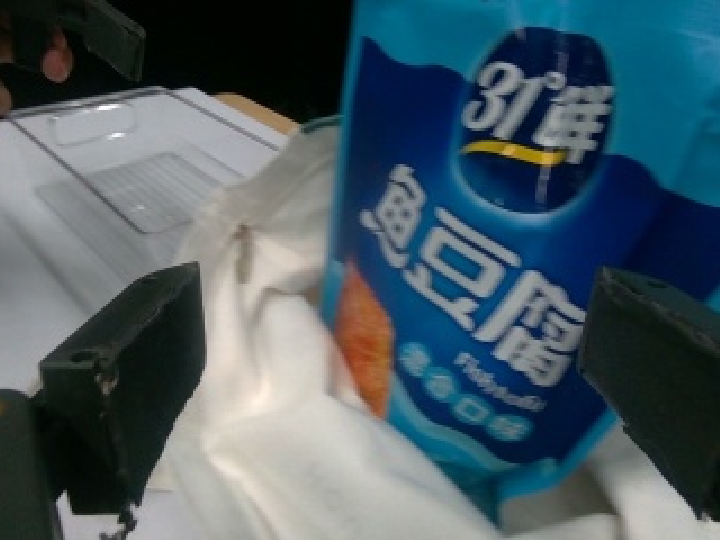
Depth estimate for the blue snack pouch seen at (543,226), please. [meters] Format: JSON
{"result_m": 0.166}
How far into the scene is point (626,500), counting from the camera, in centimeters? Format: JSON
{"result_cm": 18.3}
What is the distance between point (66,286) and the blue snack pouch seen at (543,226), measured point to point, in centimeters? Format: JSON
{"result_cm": 35.4}
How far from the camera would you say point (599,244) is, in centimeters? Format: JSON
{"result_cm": 15.3}
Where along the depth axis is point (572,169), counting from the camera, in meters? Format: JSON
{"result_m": 0.157}
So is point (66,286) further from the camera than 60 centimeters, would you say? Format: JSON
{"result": false}
